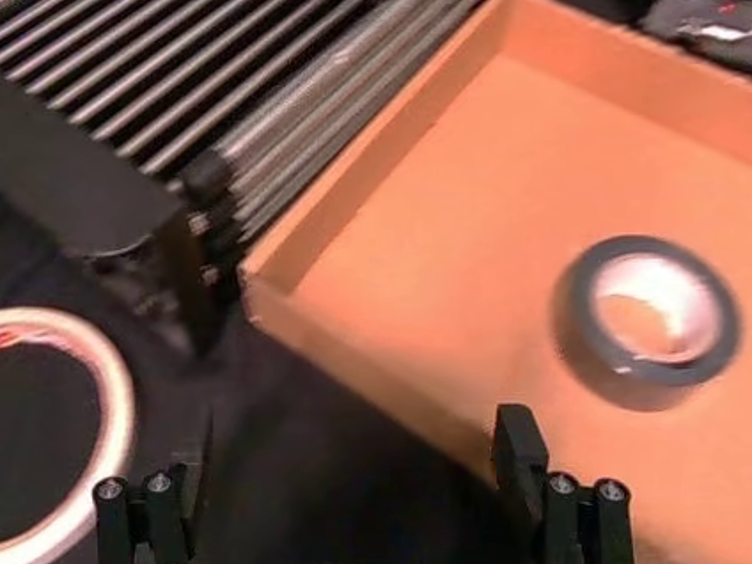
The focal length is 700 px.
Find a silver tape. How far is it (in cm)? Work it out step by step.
Position in the image: (579, 314)
Edges: (568, 358), (717, 276)
Apparent span = sqrt((717 - 568)^2 + (358 - 276)^2) = 170 px
Real span: about 6.1 cm
Distance = focal length * real span / apparent span = 700 * 6.1 / 170 = 25.1 cm
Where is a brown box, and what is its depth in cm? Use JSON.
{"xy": [469, 226], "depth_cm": 29.9}
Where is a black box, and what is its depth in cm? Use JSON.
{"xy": [27, 135], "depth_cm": 21.3}
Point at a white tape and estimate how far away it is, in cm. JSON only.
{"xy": [110, 421], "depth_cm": 23.8}
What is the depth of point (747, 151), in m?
0.32
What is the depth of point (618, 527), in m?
0.15
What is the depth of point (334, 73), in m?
0.25
